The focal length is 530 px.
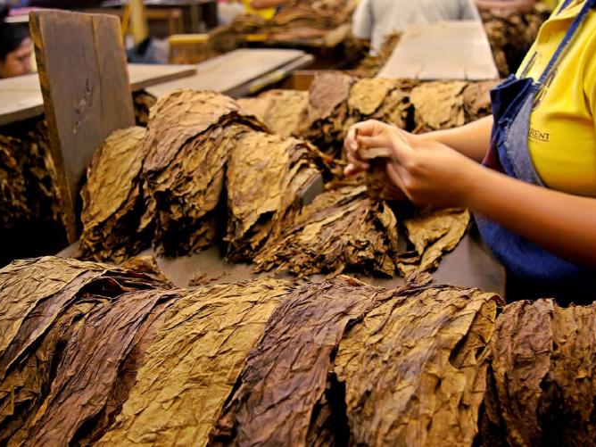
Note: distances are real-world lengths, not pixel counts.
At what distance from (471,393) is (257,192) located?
0.82 m

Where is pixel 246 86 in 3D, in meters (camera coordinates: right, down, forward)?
(-0.25, -0.68, 2.63)

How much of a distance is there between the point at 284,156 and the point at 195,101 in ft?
1.01

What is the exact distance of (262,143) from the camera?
57.3 inches

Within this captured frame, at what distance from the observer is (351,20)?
4980 mm

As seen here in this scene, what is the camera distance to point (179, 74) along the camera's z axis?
2542mm

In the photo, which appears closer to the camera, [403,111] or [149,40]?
[403,111]

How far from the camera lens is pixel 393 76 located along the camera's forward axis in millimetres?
2234

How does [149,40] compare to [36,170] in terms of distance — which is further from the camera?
[149,40]

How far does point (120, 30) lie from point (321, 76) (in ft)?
2.55

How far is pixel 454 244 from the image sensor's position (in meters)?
1.32

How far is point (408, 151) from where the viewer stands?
1.10 metres

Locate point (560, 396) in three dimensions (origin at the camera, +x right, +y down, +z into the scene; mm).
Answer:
(322, 212, 648)

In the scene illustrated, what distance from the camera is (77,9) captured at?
710 centimetres

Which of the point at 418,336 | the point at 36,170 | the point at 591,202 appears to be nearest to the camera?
the point at 418,336

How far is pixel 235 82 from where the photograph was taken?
2526 mm

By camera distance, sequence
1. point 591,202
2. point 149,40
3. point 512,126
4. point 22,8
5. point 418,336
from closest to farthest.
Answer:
point 418,336 → point 591,202 → point 512,126 → point 149,40 → point 22,8

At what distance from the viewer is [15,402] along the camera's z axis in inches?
29.9

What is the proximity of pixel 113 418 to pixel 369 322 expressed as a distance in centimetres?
37

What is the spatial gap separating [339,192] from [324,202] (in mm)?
84

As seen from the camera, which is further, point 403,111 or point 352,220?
point 403,111

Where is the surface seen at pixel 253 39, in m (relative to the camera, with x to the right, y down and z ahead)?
(-0.39, -1.61, 4.64)

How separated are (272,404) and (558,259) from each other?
0.71 meters
